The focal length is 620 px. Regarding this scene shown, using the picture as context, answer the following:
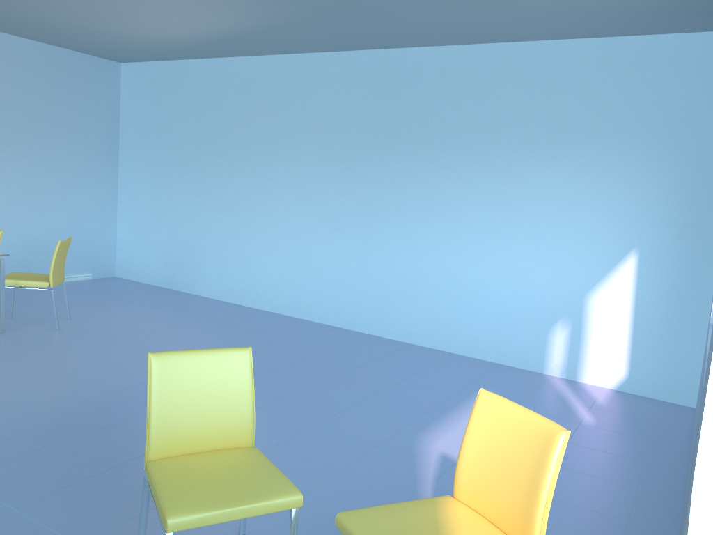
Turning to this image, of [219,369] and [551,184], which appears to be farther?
[551,184]

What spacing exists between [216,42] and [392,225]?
7.76 ft

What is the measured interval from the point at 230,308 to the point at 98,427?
309cm

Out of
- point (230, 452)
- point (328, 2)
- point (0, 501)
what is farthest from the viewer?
point (328, 2)

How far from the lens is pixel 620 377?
4.33 meters

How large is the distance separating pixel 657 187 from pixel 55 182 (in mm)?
5823

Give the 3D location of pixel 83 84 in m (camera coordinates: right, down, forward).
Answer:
(-2.99, -2.00, 6.76)

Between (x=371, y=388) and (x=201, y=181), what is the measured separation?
138 inches

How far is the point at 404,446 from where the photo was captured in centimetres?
311

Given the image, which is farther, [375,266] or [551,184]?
[375,266]

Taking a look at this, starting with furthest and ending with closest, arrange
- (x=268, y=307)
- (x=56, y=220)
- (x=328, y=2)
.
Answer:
(x=56, y=220), (x=268, y=307), (x=328, y=2)

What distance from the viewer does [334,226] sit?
561 centimetres

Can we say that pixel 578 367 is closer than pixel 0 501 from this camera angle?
No

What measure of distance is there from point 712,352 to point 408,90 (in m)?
4.35

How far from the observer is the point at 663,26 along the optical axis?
13.6ft

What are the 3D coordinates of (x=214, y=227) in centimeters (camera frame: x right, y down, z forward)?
(-148, -42, 646)

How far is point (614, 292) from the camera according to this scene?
438 cm

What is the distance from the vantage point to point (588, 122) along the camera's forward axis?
4.54m

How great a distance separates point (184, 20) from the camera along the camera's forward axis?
4964mm

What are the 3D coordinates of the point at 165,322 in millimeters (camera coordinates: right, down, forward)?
(-1655, 473, 5347)

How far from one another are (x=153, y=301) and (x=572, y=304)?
3983mm

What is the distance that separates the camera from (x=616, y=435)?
349cm

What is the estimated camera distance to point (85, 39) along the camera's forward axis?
598cm
